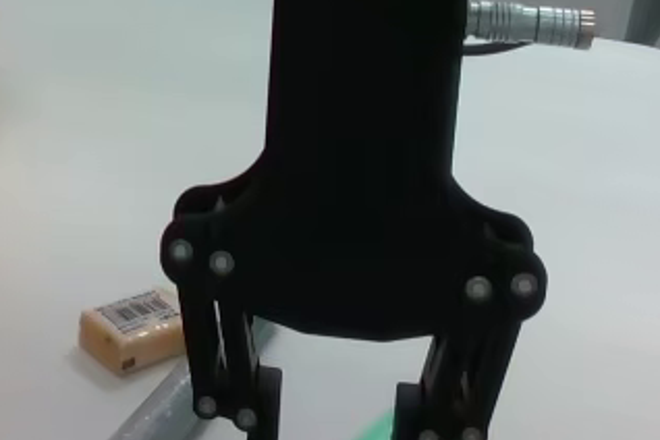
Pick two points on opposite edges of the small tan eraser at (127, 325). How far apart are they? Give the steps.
Real size ≈ 2.3 cm
Endpoints: (119, 299), (142, 367)
Size in the image = √((142 - 119)² + (367 - 299)²) = 72 px
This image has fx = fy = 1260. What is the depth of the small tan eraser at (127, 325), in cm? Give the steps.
Depth = focal length · real size / size in the image = 1260 · 2.3 / 72 = 40.2 cm
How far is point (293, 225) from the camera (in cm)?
26.6
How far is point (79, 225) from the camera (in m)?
0.469
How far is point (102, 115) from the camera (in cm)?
57.3
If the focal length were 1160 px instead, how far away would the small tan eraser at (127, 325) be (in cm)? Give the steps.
Depth = focal length · real size / size in the image = 1160 · 2.3 / 72 = 37.1 cm
